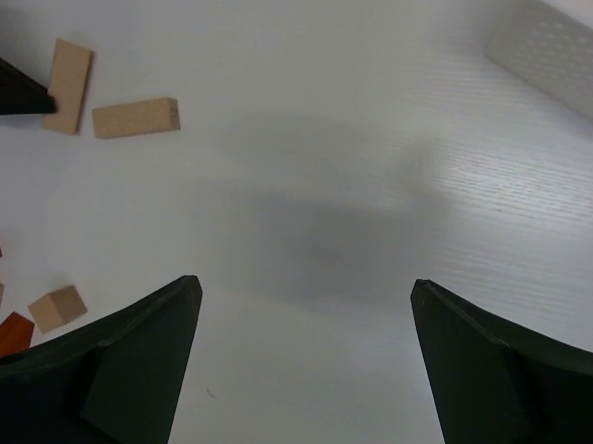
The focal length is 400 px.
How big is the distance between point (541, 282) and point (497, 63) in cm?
15.1

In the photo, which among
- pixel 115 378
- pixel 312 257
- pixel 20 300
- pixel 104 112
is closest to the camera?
pixel 115 378

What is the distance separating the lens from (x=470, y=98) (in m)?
0.27

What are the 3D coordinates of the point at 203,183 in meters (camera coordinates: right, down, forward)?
(-0.076, -0.032, 0.331)

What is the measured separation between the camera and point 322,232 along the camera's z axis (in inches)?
12.10

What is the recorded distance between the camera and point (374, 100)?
285mm

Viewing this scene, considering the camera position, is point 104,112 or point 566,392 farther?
point 104,112

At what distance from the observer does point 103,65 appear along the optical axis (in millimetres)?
346

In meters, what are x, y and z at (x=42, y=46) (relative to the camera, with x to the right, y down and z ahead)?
(-0.226, -0.156, 0.361)

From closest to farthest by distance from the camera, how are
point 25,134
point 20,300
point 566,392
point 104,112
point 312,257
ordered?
point 566,392 < point 312,257 < point 104,112 < point 25,134 < point 20,300

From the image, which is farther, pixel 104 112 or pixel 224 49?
pixel 104 112

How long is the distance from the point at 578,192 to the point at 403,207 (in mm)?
114

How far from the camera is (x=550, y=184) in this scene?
0.26 metres

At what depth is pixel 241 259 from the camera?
33.0cm

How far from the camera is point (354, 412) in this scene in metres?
0.32

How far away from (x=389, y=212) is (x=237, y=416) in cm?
22.5

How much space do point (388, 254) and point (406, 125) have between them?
0.310ft

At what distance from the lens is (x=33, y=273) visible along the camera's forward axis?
398 millimetres

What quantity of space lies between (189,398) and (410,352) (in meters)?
0.21

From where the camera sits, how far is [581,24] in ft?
0.53

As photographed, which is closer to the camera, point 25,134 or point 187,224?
point 187,224

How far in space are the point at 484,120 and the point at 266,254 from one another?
18.9cm

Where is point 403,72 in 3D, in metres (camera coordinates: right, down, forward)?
(0.075, -0.105, 0.277)
